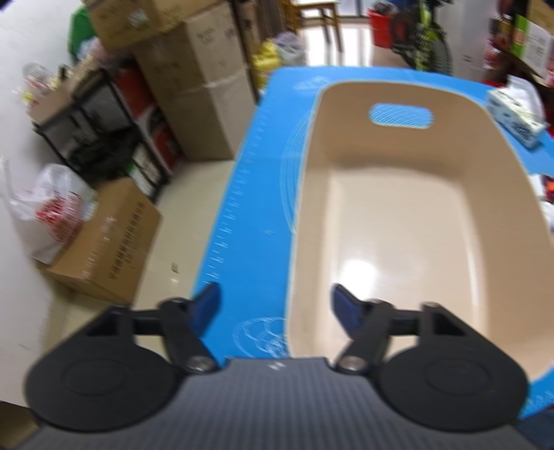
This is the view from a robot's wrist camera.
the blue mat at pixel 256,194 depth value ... 0.339 meters
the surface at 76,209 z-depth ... 0.689 meters
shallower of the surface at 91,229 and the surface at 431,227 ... the surface at 431,227
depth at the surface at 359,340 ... 0.068 meters
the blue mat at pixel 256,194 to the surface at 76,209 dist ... 0.759 meters
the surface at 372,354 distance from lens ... 0.061 meters
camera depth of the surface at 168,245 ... 0.885 meters
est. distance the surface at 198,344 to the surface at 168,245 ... 0.906 meters
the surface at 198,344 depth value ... 0.066 meters
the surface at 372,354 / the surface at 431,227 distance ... 0.256 meters
